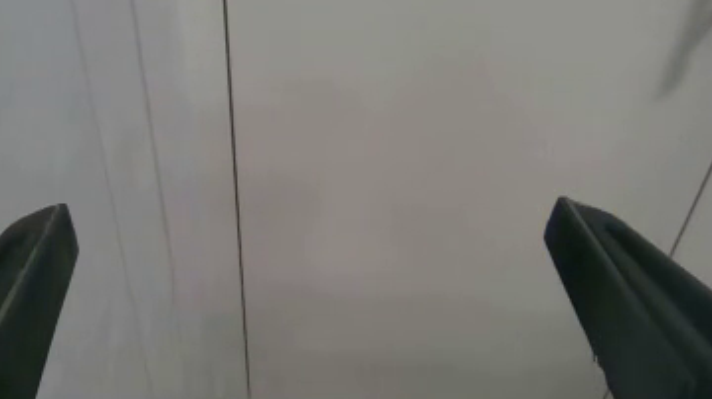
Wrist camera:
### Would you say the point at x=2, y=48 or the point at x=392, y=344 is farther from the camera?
The point at x=392, y=344

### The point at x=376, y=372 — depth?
Approximately 0.679 m

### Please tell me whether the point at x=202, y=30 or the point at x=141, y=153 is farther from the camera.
The point at x=202, y=30

